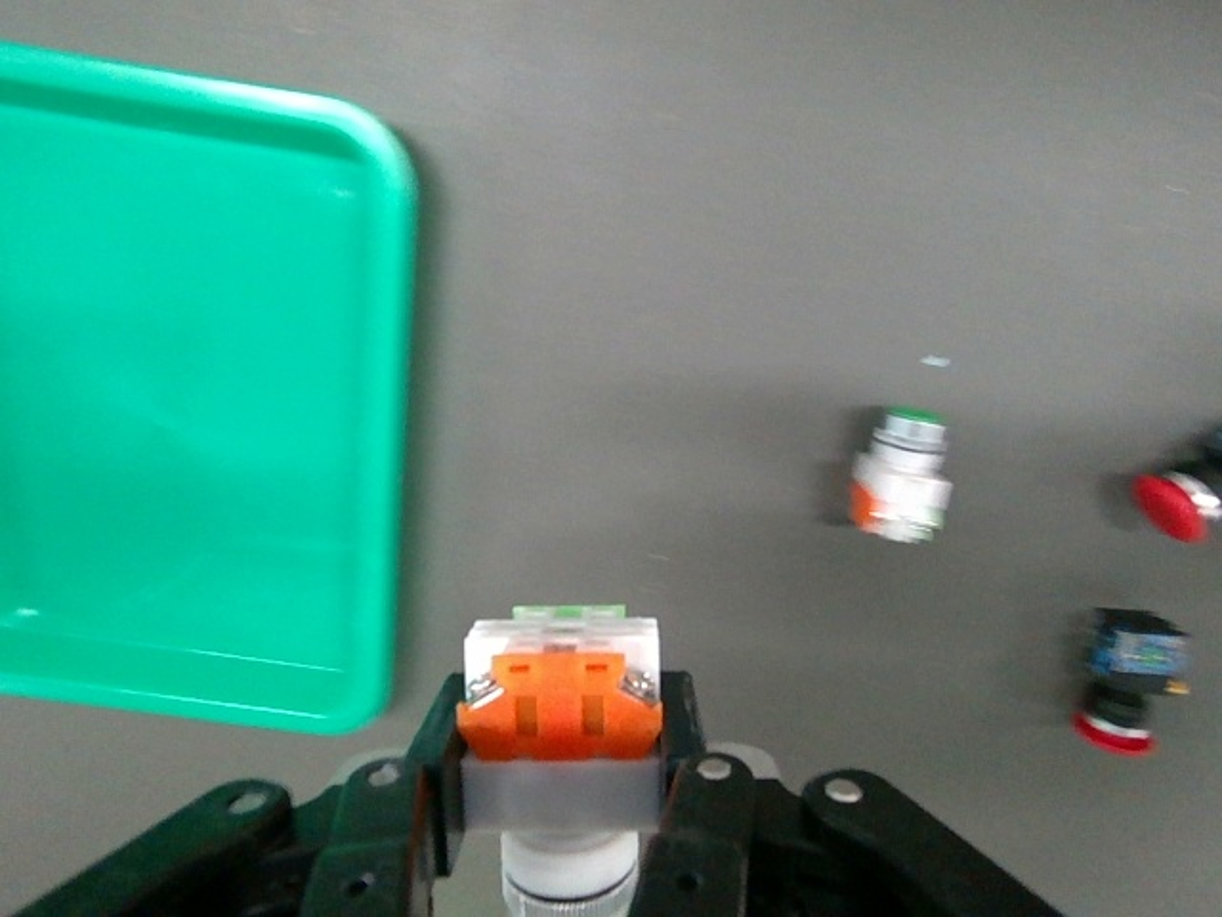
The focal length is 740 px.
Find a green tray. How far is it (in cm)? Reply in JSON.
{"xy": [210, 234], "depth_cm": 35.5}
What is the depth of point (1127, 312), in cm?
36.3
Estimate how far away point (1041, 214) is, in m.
0.349
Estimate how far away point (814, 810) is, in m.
0.108
